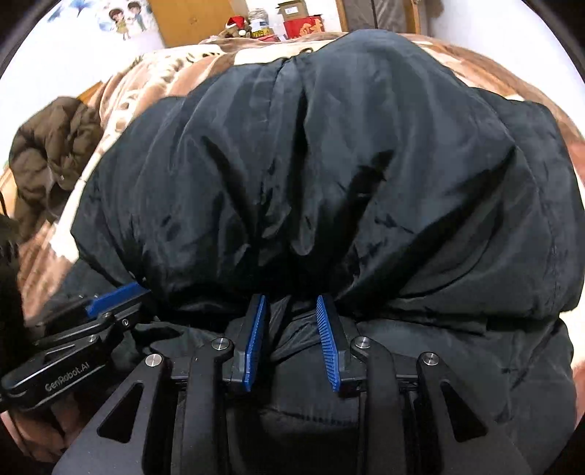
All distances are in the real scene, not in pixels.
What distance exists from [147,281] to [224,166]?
96 millimetres

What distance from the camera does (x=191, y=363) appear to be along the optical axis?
6.5 centimetres

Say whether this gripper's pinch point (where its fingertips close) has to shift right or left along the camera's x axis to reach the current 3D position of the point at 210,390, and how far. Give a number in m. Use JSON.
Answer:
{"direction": "left", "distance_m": 0.025}

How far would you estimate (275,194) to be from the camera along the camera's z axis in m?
0.10

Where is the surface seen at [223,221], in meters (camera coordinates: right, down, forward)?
(-0.035, -0.013, 0.110)

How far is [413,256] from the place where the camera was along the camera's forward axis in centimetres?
9.0

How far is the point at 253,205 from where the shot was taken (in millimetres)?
107

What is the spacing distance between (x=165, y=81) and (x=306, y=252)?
667mm

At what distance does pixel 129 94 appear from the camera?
41.9cm

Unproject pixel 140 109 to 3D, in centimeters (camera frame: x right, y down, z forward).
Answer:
(-39.8, -36.0, 40.8)

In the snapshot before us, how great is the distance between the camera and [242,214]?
0.359ft

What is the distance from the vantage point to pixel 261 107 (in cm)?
10.4

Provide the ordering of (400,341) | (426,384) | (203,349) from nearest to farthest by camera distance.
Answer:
1. (426,384)
2. (203,349)
3. (400,341)

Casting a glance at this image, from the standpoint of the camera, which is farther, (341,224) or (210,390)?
(341,224)

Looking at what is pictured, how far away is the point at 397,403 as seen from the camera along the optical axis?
47 millimetres

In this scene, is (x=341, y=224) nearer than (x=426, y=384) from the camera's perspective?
No

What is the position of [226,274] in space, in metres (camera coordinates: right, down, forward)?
(-0.034, 0.015, 0.115)

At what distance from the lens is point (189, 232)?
11.1 cm

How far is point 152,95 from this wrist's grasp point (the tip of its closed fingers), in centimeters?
64.3

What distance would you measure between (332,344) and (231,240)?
2.74 inches

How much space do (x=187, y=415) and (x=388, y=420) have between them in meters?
0.06

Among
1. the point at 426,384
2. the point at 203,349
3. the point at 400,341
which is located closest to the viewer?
the point at 426,384

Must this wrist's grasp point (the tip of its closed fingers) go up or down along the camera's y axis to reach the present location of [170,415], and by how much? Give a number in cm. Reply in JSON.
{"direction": "down", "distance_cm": 1.9}

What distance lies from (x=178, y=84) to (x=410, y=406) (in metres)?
0.69

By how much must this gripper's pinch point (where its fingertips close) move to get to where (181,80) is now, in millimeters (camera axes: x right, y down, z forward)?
(-296, -480, 294)

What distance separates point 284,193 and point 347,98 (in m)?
0.06
